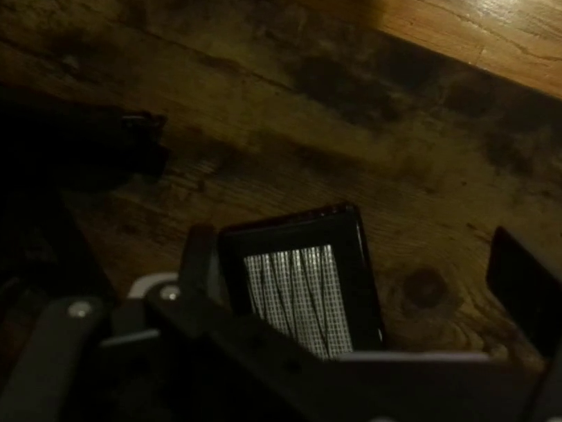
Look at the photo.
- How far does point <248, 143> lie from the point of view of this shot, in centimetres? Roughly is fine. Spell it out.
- Thirty-three centimetres.
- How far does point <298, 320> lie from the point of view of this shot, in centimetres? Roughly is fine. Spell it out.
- Thirty-one centimetres.
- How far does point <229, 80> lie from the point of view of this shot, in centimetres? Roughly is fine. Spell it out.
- Thirty-two centimetres.
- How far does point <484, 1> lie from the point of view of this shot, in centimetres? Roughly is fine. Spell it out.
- One hundred one centimetres.
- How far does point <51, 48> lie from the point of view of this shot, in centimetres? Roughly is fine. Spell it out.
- Thirty-three centimetres.
